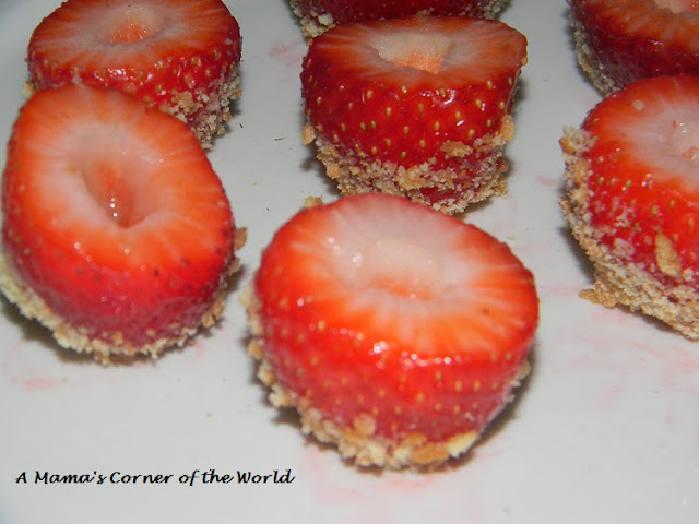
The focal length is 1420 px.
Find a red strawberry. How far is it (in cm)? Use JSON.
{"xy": [390, 329], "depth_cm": 17.2}
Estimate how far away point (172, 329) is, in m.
0.190
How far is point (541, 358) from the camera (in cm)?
20.0
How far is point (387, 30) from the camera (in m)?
0.219
